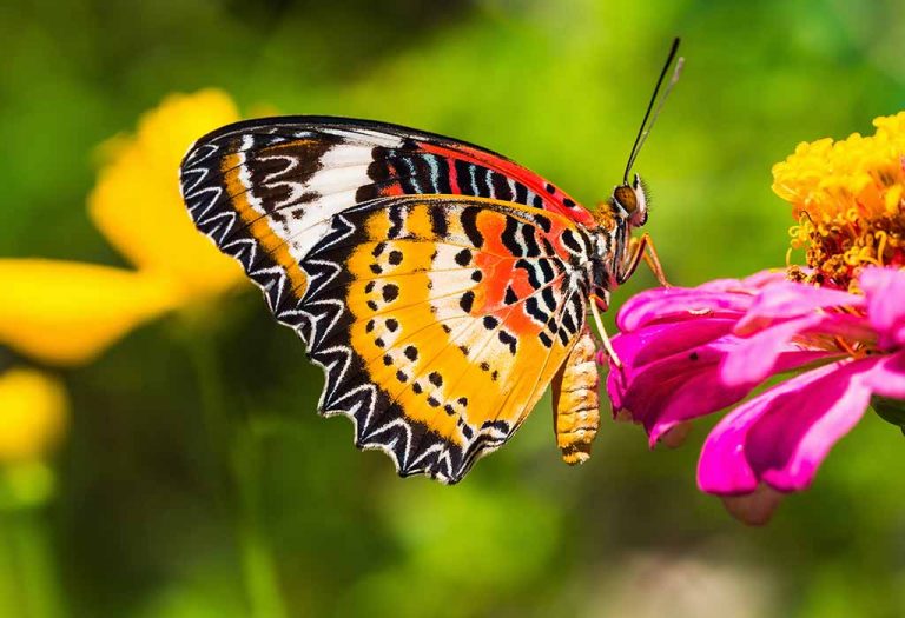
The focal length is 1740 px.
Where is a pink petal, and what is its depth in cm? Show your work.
Position in the image: (685, 385)
Endpoints: (614, 401), (821, 352)
Apparent span = sqrt((821 - 614)**2 + (401 - 352)**2) = 213 px
Actual span ~ 1.8 cm
Distance from the camera = focal length * actual span / apparent span = 1740 * 1.8 / 213 = 14.7 cm
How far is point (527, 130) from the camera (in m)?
0.235
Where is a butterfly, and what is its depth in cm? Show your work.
Position in the image: (421, 276)
Endpoints: (187, 155), (598, 378)
Apparent span = sqrt((598 - 187)**2 + (378 - 155)**2) = 468 px
Actual span ~ 4.5 cm
Distance from the camera = focal length * actual span / apparent span = 1740 * 4.5 / 468 = 16.7 cm
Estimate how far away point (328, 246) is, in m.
0.168
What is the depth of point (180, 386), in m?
0.256
